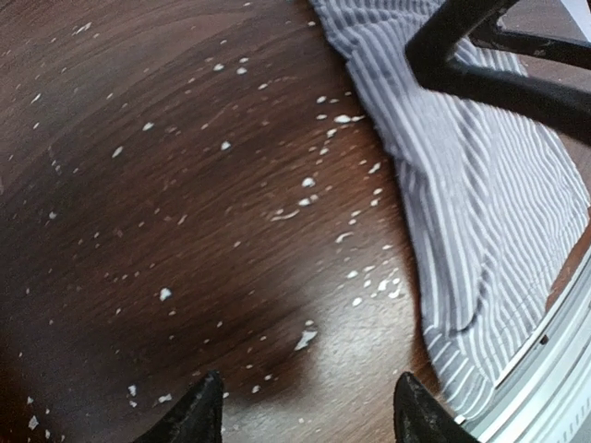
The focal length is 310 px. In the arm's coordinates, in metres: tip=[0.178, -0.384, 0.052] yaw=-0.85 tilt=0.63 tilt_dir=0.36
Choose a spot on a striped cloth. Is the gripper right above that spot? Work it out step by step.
Striped cloth: pixel (495, 196)
Going straight down, the gripper lands at: (285, 358)
Offset right in the picture ≈ 0.121 m
Offset up in the picture ≈ 0.080 m
Picture right, in the arm's axes = (cos(yaw), sin(yaw)) = (cos(-0.85), sin(-0.85)) = (0.660, -0.751)
Picture up, in the arm's axes = (-sin(yaw), cos(yaw)) = (0.751, 0.660)
Move = offset right · picture right + offset up · picture up = 0.121 · (0.660, -0.751) + 0.080 · (0.751, 0.660) = (0.140, -0.038) m
Goal = tip + move = (0.178, -0.384) + (0.140, -0.038) = (0.318, -0.422) m
Length of the move = √(0.140² + (-0.038)²) = 0.145 m
Lined up (within 0.02 m)? 0.145 ≥ 0.02, so no
